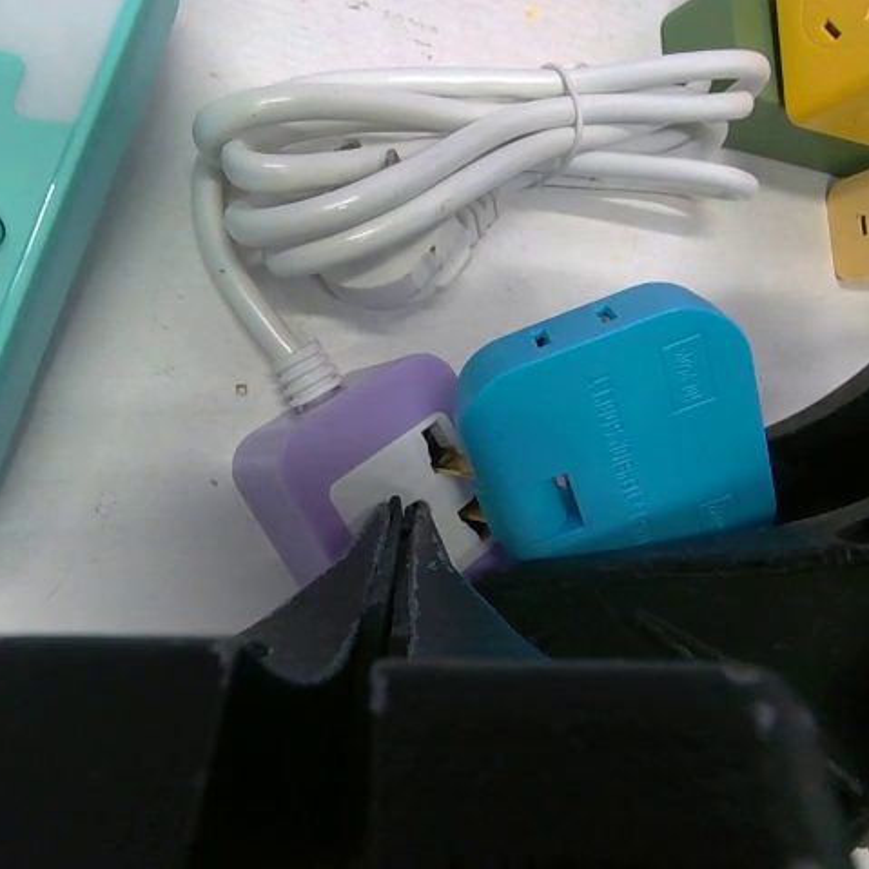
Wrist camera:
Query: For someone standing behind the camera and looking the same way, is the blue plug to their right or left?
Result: right
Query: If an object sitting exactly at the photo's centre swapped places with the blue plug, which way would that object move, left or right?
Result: right
